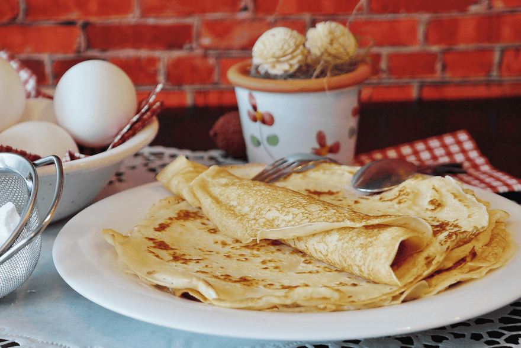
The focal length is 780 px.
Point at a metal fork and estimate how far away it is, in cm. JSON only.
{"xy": [290, 166], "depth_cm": 49.7}
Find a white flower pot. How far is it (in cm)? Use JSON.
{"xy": [298, 114], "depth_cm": 52.8}
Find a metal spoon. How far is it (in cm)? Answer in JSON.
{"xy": [395, 174], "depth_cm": 47.8}
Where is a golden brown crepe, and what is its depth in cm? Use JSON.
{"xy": [295, 273], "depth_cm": 38.7}
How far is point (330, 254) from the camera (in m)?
0.386
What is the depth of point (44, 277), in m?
0.413
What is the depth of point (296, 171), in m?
0.501
